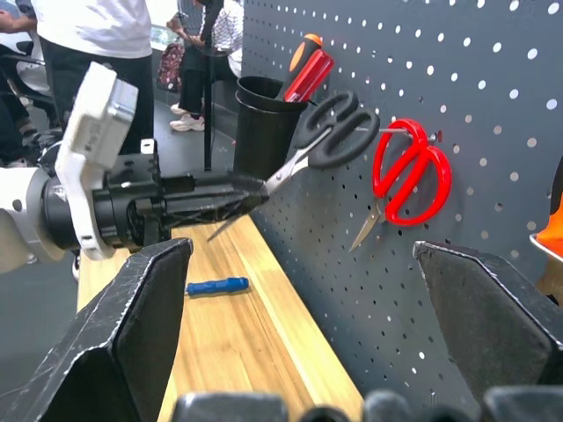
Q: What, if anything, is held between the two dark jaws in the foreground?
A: Nothing
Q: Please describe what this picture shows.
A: A robotic arm reaches toward scissors beside a grey pegboard and a wooden work surface, with a black cup of tools and several people in the background.
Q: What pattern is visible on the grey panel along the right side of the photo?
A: Rows of small round holes
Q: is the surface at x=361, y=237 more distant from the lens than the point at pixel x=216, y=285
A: No
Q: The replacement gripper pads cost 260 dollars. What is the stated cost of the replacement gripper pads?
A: The replacement gripper pads cost 260 dollars.
